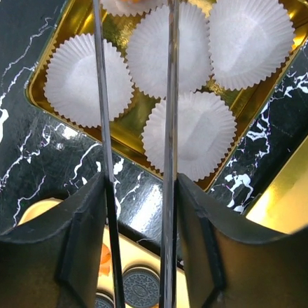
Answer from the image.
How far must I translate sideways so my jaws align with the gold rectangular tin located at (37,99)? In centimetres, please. Left 8.6 cm
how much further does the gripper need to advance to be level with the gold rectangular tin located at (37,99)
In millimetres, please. 92 mm
